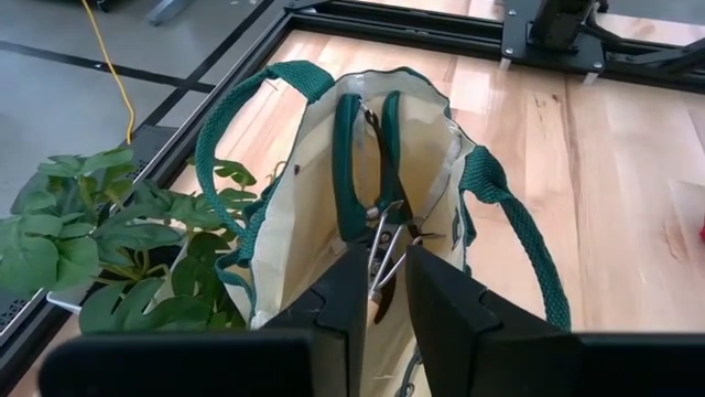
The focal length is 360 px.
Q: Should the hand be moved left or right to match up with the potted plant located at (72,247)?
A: left
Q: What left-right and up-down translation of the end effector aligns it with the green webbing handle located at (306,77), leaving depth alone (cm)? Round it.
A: 4 to the left / 5 up
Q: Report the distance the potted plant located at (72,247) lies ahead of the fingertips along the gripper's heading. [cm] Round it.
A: 6
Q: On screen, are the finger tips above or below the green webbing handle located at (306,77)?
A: below
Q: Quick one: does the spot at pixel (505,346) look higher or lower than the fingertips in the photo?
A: lower
